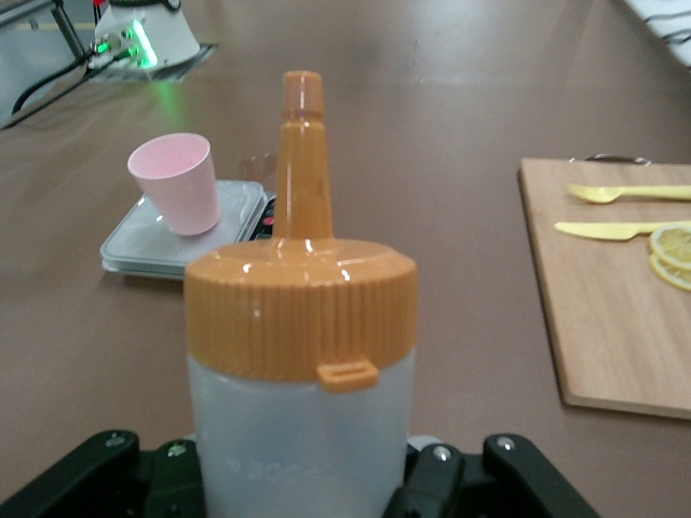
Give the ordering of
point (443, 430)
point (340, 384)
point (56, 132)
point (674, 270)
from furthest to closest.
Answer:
point (56, 132) > point (674, 270) > point (443, 430) > point (340, 384)

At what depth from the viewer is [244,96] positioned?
2.476ft

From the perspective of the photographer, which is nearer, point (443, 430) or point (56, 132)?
point (443, 430)

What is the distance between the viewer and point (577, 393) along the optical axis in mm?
321

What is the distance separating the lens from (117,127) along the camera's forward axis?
2.297ft

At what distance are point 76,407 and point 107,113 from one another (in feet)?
1.900

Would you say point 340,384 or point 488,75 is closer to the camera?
point 340,384

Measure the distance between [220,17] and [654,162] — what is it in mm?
1052

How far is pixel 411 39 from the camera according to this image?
911 mm

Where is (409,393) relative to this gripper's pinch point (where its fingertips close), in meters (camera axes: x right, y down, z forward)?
(0.061, 0.049, 0.180)

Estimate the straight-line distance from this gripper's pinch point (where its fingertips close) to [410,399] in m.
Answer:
0.209

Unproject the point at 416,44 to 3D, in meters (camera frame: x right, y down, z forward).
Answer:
(0.144, -0.461, 0.884)

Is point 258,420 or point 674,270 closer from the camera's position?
point 258,420

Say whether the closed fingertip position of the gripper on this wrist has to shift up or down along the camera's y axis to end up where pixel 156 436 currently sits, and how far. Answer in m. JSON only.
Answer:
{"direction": "down", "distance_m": 0.082}

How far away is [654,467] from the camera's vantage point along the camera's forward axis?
298 millimetres

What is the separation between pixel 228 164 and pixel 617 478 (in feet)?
1.840

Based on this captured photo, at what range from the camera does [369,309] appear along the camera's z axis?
0.072m

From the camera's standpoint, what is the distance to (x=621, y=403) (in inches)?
12.48

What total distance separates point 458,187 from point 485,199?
0.039 m

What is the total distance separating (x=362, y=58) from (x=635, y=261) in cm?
65.5

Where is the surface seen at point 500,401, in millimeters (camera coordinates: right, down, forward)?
(123, 115, 337)

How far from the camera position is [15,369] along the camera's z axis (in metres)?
0.383

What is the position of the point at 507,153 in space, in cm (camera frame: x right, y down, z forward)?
(22.3, -15.0, 58.1)

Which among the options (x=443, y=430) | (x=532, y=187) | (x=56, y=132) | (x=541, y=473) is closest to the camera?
(x=541, y=473)

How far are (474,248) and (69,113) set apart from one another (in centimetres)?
74.4

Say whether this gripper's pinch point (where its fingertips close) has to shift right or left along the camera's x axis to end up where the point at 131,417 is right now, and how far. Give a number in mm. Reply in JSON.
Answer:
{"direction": "left", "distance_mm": 171}

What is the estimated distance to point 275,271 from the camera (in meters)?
0.072
